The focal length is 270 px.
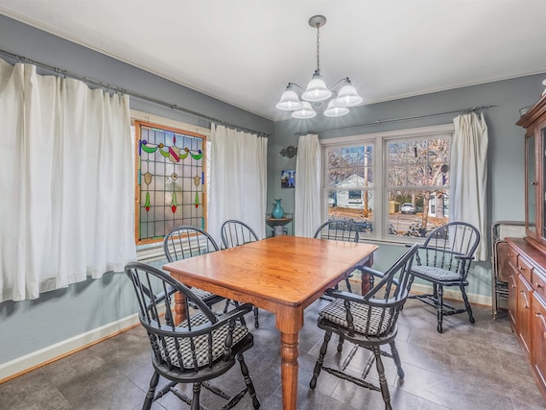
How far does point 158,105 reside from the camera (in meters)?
2.89

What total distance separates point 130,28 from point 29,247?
5.84 ft

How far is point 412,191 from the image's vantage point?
3504 millimetres

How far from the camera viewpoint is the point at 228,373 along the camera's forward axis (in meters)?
1.91

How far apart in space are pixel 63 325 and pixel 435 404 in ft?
9.01

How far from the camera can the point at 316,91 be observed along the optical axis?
6.21ft

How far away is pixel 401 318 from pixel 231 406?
197cm

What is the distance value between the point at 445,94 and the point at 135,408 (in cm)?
415

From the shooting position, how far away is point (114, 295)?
2.53 m

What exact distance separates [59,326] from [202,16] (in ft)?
8.62

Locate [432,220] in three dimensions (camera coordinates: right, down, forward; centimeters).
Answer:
(207, 20, 342)

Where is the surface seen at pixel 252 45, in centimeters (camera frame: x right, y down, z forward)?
(-17, -136, 229)

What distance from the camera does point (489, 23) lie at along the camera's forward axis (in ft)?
6.37

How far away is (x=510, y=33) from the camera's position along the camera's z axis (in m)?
2.06

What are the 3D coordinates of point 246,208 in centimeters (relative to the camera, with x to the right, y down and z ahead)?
(-38, 6, 382)

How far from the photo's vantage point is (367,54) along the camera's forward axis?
239cm

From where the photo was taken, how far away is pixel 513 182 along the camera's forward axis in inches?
112

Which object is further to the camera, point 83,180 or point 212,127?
point 212,127

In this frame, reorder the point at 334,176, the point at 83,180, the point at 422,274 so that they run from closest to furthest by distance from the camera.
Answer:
the point at 83,180
the point at 422,274
the point at 334,176

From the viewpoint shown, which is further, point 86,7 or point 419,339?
point 419,339

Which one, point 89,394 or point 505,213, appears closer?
point 89,394

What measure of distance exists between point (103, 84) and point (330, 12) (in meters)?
1.99

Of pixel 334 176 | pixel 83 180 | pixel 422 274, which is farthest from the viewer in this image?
pixel 334 176
